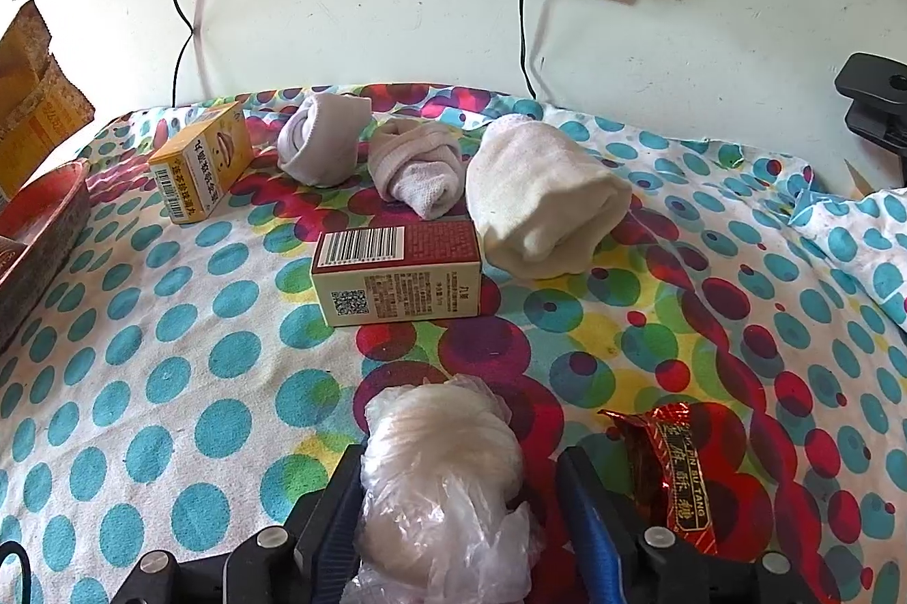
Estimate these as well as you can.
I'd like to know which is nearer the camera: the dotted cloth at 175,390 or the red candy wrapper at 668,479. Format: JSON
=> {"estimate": "red candy wrapper"}
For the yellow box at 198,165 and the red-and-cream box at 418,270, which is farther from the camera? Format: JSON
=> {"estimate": "yellow box"}
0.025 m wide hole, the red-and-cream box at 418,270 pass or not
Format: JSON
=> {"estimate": false}
